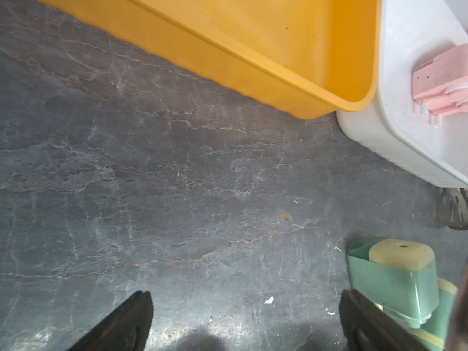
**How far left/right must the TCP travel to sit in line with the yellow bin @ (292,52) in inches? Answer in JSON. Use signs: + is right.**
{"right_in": 2.3}

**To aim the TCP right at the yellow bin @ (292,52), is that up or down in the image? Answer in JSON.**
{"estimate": "up"}

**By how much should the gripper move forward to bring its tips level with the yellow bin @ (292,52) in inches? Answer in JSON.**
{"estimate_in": 9.0}

